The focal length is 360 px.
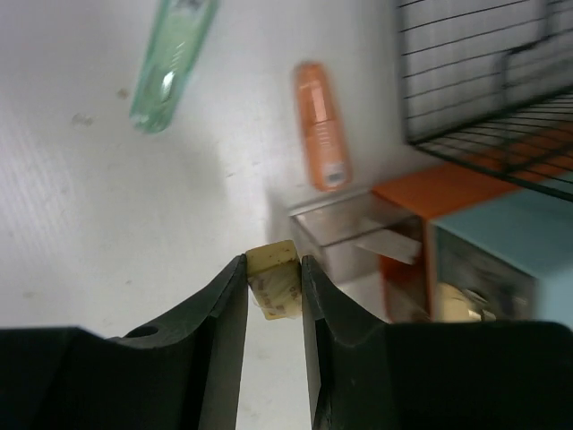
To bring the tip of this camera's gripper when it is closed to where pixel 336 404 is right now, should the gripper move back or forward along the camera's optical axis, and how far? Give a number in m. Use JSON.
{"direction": "back", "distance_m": 0.090}

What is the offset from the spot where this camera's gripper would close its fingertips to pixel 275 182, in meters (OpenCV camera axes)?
(-0.004, -0.044, 0.099)

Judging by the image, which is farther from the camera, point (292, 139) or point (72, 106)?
point (292, 139)

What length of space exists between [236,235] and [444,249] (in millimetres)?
136

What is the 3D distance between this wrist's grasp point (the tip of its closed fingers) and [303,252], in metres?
0.123

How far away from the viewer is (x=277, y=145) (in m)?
0.240

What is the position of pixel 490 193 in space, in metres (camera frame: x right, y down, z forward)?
(0.121, -0.014, 0.210)

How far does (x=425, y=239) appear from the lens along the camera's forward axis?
21.3 cm

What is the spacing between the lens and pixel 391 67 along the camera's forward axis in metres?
0.243

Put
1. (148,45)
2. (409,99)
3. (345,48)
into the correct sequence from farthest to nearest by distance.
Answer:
(409,99), (345,48), (148,45)

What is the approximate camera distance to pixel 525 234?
164 mm

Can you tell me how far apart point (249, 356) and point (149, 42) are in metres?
0.238

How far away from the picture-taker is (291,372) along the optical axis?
1.018 feet

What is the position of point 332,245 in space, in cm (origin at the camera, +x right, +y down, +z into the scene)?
(3.4, 2.1, 27.3)

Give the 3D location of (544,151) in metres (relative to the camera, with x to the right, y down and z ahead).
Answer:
(0.177, -0.046, 0.242)

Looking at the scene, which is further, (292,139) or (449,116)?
(449,116)

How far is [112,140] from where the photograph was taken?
211 mm

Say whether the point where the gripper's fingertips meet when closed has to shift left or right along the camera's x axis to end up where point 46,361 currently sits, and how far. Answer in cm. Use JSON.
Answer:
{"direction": "left", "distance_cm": 1.7}

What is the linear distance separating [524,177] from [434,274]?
0.259ft

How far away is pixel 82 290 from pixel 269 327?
13.9cm

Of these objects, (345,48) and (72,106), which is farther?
(345,48)

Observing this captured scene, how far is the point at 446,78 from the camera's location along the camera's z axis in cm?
25.5

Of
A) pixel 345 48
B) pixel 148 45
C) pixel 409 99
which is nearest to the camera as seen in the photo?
pixel 148 45

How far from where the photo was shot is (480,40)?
252 mm

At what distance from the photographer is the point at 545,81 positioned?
27.9 centimetres

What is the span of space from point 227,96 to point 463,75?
0.173 metres

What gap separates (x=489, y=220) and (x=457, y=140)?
11.1cm
